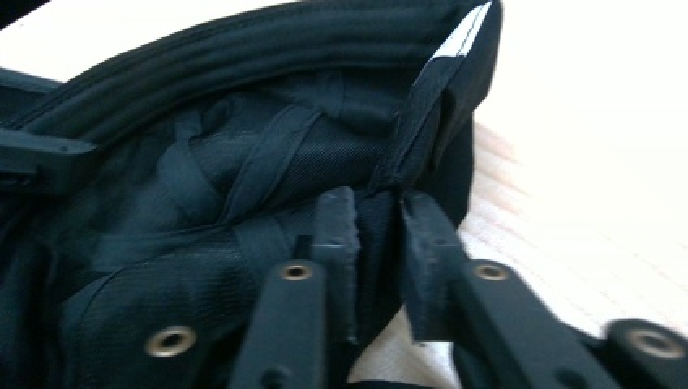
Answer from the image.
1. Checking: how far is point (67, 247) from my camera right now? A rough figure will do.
Approximately 14 centimetres.
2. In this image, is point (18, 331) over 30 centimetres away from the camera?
No.
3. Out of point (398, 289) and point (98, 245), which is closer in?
Point (398, 289).
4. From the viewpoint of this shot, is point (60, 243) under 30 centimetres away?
Yes.
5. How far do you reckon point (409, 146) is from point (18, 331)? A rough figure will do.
Approximately 14 centimetres.
